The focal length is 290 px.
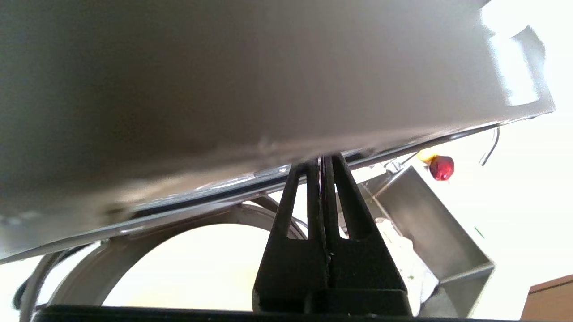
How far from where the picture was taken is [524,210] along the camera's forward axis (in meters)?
0.94

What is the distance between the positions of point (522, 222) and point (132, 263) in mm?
1156

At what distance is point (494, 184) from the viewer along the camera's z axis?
96.6 centimetres

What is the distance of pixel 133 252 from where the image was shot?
285 mm

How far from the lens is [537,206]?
36.16 inches

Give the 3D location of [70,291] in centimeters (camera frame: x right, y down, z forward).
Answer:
(-18.8, 11.0, 25.0)

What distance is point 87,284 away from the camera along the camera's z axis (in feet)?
0.84

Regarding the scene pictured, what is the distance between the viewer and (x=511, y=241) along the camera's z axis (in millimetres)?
982

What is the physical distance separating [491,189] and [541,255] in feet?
0.84

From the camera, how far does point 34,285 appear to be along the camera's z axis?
1.042 ft

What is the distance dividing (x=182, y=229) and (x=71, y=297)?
108 mm

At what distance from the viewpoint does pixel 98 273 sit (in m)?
0.26

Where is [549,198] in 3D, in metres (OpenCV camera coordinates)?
(0.812, 0.104, 0.891)

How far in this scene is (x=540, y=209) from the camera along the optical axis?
3.001 ft

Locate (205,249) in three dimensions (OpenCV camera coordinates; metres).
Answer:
(-0.091, 0.093, 0.321)
